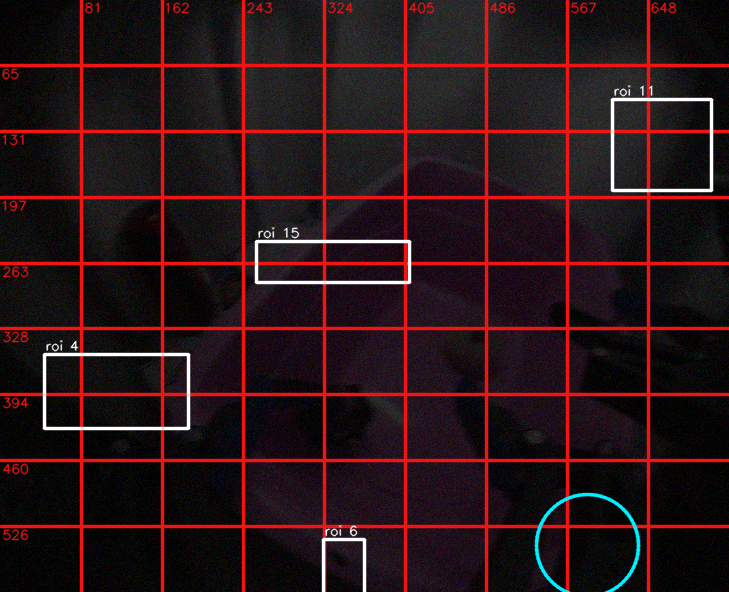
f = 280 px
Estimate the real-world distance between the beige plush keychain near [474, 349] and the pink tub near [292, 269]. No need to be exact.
9 inches.
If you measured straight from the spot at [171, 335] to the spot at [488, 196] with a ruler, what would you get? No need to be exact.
18 inches.
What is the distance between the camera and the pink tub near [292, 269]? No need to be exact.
6 inches.
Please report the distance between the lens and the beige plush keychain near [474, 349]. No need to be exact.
12 inches.
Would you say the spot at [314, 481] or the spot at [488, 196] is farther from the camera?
The spot at [488, 196].
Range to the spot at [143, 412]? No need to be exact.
16 inches.
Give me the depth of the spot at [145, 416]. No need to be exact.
16 inches.
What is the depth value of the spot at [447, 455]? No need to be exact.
10 inches.
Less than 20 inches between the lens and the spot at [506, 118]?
Yes.
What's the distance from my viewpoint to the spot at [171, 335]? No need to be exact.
13 inches.
